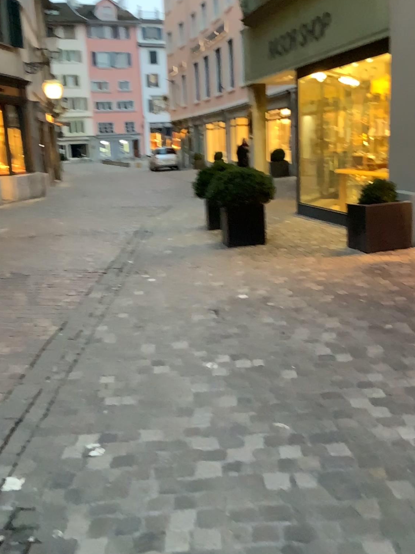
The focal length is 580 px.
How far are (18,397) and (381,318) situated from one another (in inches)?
96.2

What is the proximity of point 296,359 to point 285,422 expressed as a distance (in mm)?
798

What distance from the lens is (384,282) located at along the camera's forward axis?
495cm

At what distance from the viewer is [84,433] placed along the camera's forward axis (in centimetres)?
268

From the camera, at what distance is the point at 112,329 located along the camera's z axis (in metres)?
4.22

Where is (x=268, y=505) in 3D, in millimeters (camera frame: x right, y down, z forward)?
(216, 805, 2083)

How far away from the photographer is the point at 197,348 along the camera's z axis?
373 centimetres

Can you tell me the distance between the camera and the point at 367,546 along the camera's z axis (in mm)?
1848

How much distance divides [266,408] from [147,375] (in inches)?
31.4

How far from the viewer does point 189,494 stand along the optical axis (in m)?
2.18

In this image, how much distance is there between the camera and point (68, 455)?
8.21 feet

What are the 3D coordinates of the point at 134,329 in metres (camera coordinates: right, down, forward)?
(-0.53, 0.37, 4.19)

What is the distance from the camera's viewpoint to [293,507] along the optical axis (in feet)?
6.76

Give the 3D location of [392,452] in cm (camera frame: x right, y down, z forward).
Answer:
(74, 71, 238)

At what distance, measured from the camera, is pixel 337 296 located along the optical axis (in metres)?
4.69
